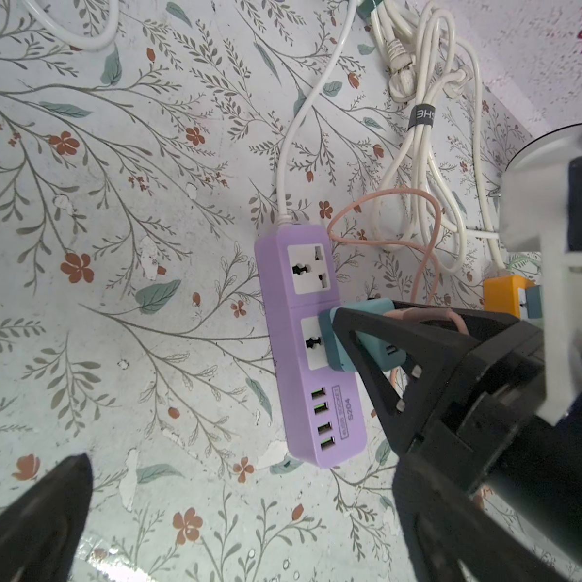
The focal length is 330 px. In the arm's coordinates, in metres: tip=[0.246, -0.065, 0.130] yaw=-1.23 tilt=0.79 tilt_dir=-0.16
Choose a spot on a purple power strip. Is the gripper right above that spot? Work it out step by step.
Purple power strip: pixel (312, 347)
Where the gripper would land: (166, 413)
Offset right in the image ≈ 0.088 m
Offset up in the image ≈ 0.037 m
Image right, in the arm's axes = (cos(yaw), sin(yaw)) = (cos(-1.23), sin(-1.23)) = (0.334, -0.942)
Image up, in the arm's axes = (-sin(yaw), cos(yaw)) = (0.942, 0.334)
Move = offset right × image right + offset up × image up = 0.088 × (0.334, -0.942) + 0.037 × (0.942, 0.334) = (0.064, -0.071) m
Target = tip + move = (0.246, -0.065) + (0.064, -0.071) = (0.310, -0.136) m
Distance to move = √(0.064² + (-0.071)²) = 0.096 m
Lined up (within 0.02 m)? 0.096 ≥ 0.02, so no
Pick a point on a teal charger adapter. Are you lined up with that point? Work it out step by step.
Teal charger adapter: pixel (382, 353)
Where the gripper would land: (166, 413)
Offset right in the image ≈ 0.101 m
Offset up in the image ≈ 0.032 m
Image right, in the arm's axes = (cos(yaw), sin(yaw)) = (cos(-1.23), sin(-1.23)) = (0.334, -0.942)
Image up, in the arm's axes = (-sin(yaw), cos(yaw)) = (0.942, 0.334)
Move = offset right × image right + offset up × image up = 0.101 × (0.334, -0.942) + 0.032 × (0.942, 0.334) = (0.064, -0.084) m
Target = tip + move = (0.246, -0.065) + (0.064, -0.084) = (0.310, -0.149) m
Distance to move = √(0.064² + (-0.084)²) = 0.106 m
Lined up (within 0.02 m)? 0.106 ≥ 0.02, so no
